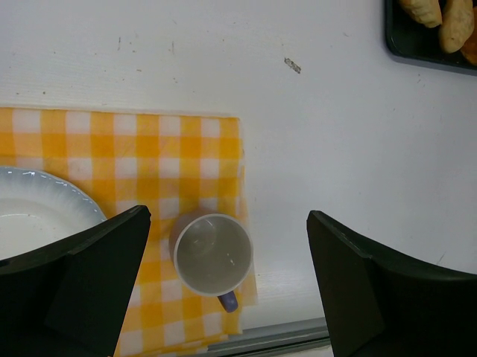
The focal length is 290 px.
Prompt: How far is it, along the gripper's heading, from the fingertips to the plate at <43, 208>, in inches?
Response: 3.4 in

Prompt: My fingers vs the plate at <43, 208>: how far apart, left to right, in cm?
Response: left: 19.7 cm

